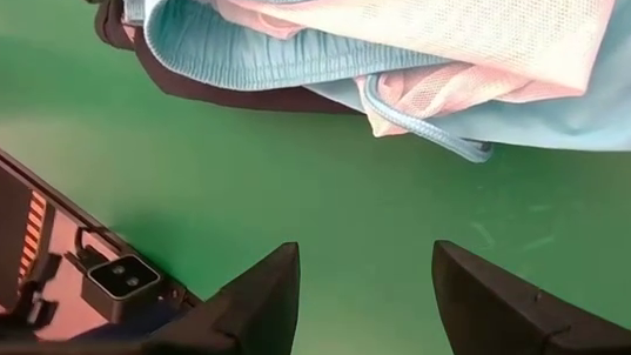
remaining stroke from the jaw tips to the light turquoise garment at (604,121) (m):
0.048
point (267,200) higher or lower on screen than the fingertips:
higher
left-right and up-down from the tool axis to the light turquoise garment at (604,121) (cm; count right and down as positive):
[9.0, -3.2]
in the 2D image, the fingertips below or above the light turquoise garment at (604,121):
below
